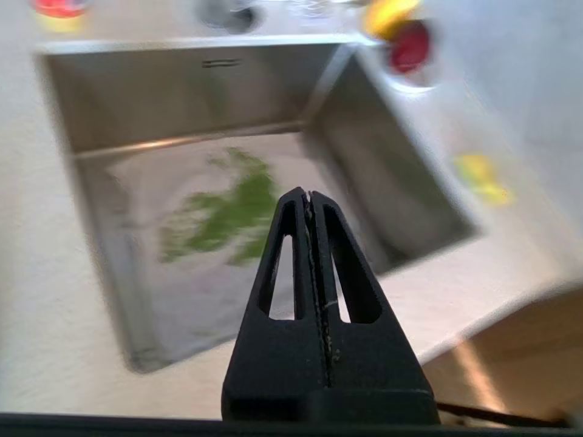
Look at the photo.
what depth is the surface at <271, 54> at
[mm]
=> around 658 mm
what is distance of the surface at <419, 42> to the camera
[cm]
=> around 72 cm
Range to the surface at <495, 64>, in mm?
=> around 765 mm
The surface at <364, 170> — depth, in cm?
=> around 78 cm
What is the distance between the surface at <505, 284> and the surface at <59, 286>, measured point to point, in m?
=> around 0.62 m
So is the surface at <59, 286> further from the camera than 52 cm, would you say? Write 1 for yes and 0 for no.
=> 0
